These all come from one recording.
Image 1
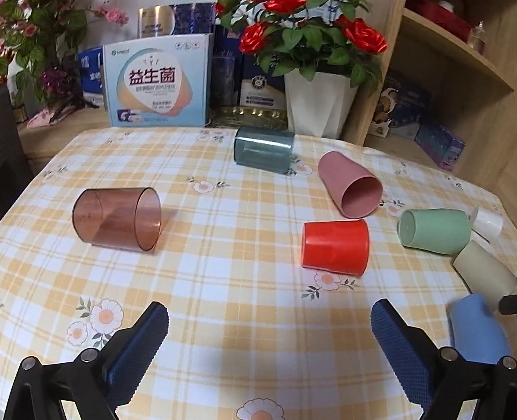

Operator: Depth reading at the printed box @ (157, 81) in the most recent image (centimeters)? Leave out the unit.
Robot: 51.7
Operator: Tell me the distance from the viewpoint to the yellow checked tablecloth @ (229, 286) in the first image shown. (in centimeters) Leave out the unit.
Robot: 25.0
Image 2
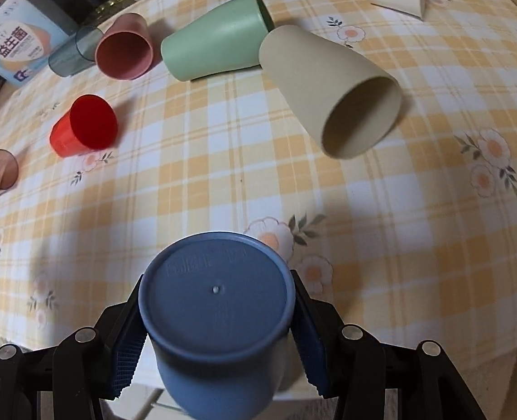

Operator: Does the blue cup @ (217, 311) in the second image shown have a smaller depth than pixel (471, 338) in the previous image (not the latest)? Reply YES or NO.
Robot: YES
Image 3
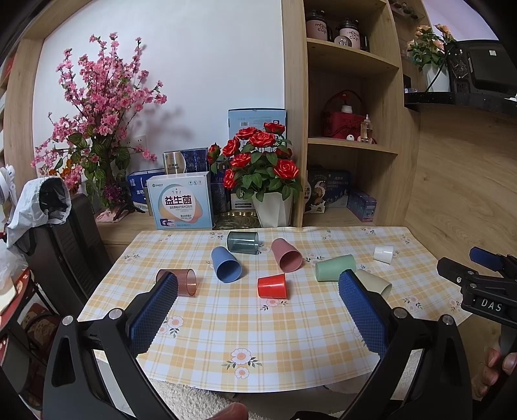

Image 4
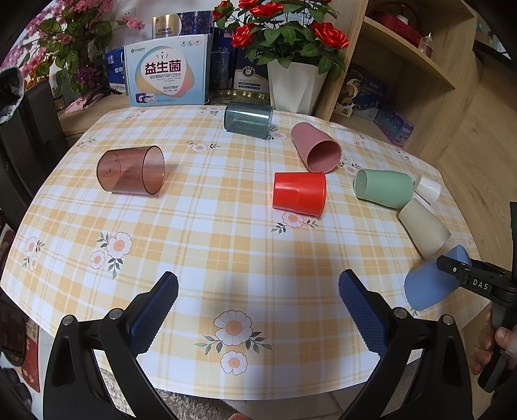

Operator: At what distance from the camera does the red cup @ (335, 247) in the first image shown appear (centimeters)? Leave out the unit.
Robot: 24.3
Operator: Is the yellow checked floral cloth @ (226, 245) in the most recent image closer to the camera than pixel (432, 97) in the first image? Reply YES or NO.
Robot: YES
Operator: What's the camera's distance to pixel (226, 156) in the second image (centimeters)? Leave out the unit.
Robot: 23.1
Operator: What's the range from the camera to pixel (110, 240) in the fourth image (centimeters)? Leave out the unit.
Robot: 21.1
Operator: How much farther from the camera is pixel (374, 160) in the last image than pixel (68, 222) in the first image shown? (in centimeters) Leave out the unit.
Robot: 15.9
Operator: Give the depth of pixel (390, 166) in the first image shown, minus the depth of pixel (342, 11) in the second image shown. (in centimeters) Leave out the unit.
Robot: 24.5
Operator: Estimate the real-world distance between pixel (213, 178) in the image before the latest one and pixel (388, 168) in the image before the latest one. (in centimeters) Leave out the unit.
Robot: 80.2
